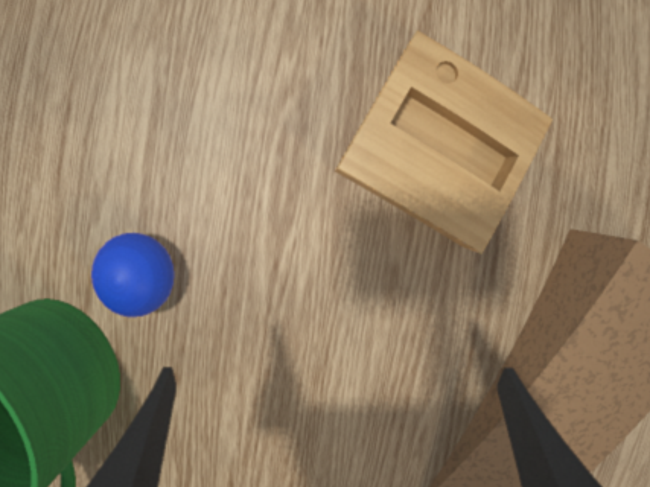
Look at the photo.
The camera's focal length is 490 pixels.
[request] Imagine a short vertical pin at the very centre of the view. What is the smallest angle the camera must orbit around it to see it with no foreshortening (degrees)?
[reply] 84
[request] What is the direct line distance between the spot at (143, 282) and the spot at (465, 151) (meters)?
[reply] 0.169
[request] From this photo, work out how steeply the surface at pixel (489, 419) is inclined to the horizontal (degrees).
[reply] 89
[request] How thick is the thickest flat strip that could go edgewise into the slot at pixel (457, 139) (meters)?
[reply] 0.021
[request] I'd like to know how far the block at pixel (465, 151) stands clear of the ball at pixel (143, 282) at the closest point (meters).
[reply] 0.093
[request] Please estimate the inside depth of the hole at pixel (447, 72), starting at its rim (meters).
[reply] 0.005
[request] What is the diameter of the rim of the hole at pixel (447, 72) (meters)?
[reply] 0.011
